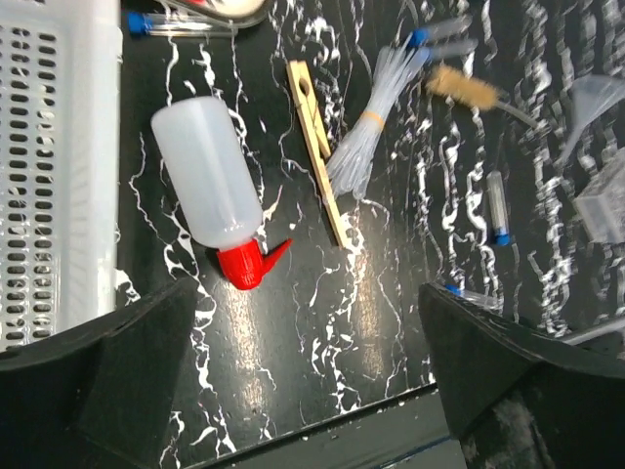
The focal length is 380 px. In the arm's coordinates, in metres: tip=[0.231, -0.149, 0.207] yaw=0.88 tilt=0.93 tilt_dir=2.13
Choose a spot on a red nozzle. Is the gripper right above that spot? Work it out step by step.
Red nozzle: pixel (244, 264)
Going straight down, the gripper lands at: (228, 260)
Gap right in the image ≈ 0.011 m
Gap up in the image ≈ -0.002 m
Image right, in the arm's axes = (cos(yaw), sin(yaw)) = (cos(0.88), sin(0.88)) = (0.637, 0.771)
Image up, in the arm's axes = (-sin(yaw), cos(yaw)) = (-0.771, 0.637)
Move = gap right × image right + gap up × image up = 0.011 × (0.637, 0.771) + (-0.002) × (-0.771, 0.637) = (0.009, 0.007) m
New position = tip + move = (0.231, -0.149) + (0.009, 0.007) = (0.240, -0.142) m
Distance to move = √(0.009² + 0.007²) = 0.011 m
Lined up (within 0.02 m)? 0.011 < 0.02, so yes
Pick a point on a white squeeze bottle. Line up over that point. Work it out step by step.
White squeeze bottle: pixel (193, 129)
Going straight down, the gripper lands at: (228, 260)
Gap right in the image ≈ -0.030 m
Gap up in the image ≈ 0.096 m
Image right, in the arm's axes = (cos(yaw), sin(yaw)) = (cos(0.88), sin(0.88)) = (0.637, 0.771)
Image up, in the arm's axes = (-sin(yaw), cos(yaw)) = (-0.771, 0.637)
Move = gap right × image right + gap up × image up = -0.030 × (0.637, 0.771) + 0.096 × (-0.771, 0.637) = (-0.093, 0.038) m
New position = tip + move = (0.231, -0.149) + (-0.093, 0.038) = (0.138, -0.111) m
Distance to move = √((-0.093)² + 0.038²) = 0.100 m
Lined up already (within 0.02 m)? 0.100 ≥ 0.02, so no
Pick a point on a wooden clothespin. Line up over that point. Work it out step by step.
Wooden clothespin: pixel (300, 82)
Going straight down, the gripper lands at: (228, 260)
Gap right in the image ≈ 0.068 m
Gap up in the image ≈ 0.163 m
Image right, in the arm's axes = (cos(yaw), sin(yaw)) = (cos(0.88), sin(0.88)) = (0.637, 0.771)
Image up, in the arm's axes = (-sin(yaw), cos(yaw)) = (-0.771, 0.637)
Move = gap right × image right + gap up × image up = 0.068 × (0.637, 0.771) + 0.163 × (-0.771, 0.637) = (-0.082, 0.156) m
New position = tip + move = (0.231, -0.149) + (-0.082, 0.156) = (0.149, 0.007) m
Distance to move = √((-0.082)² + 0.156²) = 0.176 m
Lined up already (within 0.02 m)? 0.176 ≥ 0.02, so no
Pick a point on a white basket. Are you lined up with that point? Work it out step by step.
White basket: pixel (60, 44)
Going straight down, the gripper lands at: (228, 260)
Gap right in the image ≈ -0.122 m
Gap up in the image ≈ 0.160 m
Image right, in the arm's axes = (cos(yaw), sin(yaw)) = (cos(0.88), sin(0.88)) = (0.637, 0.771)
Image up, in the arm's axes = (-sin(yaw), cos(yaw)) = (-0.771, 0.637)
Move = gap right × image right + gap up × image up = -0.122 × (0.637, 0.771) + 0.160 × (-0.771, 0.637) = (-0.201, 0.008) m
New position = tip + move = (0.231, -0.149) + (-0.201, 0.008) = (0.030, -0.141) m
Distance to move = √((-0.201)² + 0.008²) = 0.201 m
Lined up (within 0.02 m)? 0.201 ≥ 0.02, so no
